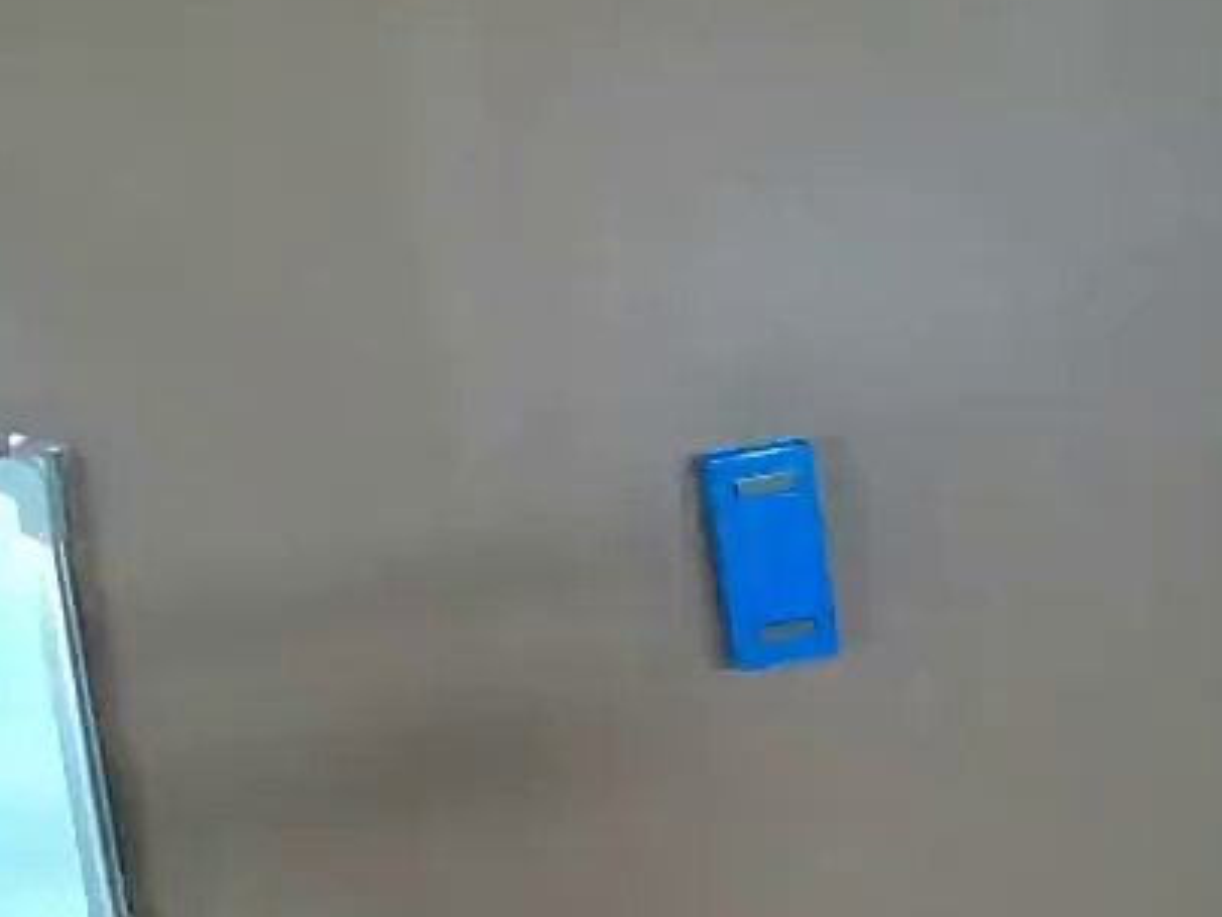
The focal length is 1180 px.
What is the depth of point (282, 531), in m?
0.598
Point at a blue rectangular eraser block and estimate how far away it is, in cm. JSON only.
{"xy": [757, 488], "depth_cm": 56.4}
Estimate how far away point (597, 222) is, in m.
0.581
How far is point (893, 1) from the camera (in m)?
0.569
